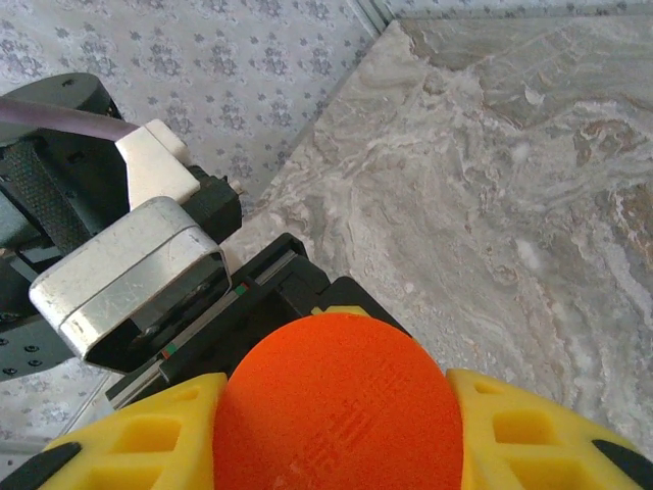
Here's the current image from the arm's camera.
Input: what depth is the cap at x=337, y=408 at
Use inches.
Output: About 3.0 in.
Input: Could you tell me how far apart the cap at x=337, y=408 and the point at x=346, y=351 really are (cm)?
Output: About 1.1 cm.
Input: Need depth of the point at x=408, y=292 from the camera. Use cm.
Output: About 40.0 cm.
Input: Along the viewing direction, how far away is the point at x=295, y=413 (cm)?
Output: About 7.7 cm.
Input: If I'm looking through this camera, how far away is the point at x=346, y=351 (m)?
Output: About 0.083 m.
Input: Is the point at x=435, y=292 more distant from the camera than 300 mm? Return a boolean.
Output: True
